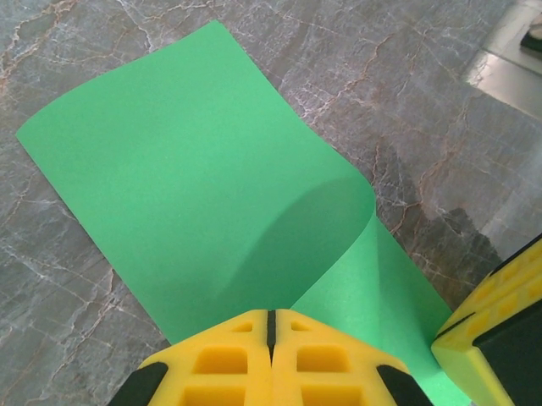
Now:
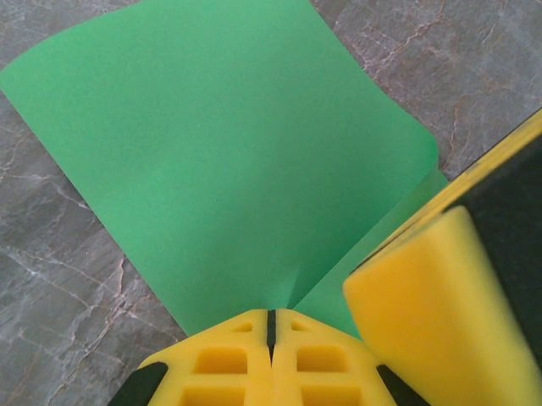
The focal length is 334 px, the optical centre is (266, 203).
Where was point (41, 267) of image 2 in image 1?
[48, 272]
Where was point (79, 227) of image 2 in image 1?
[79, 241]
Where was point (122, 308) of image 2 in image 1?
[112, 303]
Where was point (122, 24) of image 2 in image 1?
[115, 84]
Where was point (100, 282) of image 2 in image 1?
[94, 283]
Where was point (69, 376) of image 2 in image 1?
[69, 357]
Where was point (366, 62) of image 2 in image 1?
[306, 110]
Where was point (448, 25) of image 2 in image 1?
[371, 82]
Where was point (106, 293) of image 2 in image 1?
[99, 292]
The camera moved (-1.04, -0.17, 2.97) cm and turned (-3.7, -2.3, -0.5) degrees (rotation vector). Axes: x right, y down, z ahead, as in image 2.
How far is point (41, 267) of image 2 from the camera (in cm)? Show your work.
In image 1: (48, 272)
Lens distortion: small
With the camera's turn undone = (48, 272) rotated by (3.7, 2.3, 0.5) degrees = (68, 247)
Shift in x = 68 − 41 = 27 px
Pixels from centre = 68 − 266 = -198 px
Depth = (focal length × move right − pixels from centre × move ahead) / shift = (334 × (-1.04) − (-198) × 2.97) / 27 = (-347.36 − (-588.06)) / 27 = 240.7 / 27 = 8.9 cm
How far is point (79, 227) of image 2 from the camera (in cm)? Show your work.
In image 1: (79, 241)
Lens distortion: small
With the camera's turn undone = (79, 241) rotated by (3.7, 2.3, 0.5) degrees = (97, 217)
Shift in x = 97 − 79 = 18 px
Pixels from centre = 97 − 266 = -169 px
Depth = (focal length × move right − pixels from centre × move ahead) / shift = (334 × (-1.04) − (-169) × 2.97) / 18 = (-347.36 − (-501.93)) / 18 = 154.57 / 18 = 8.6 cm
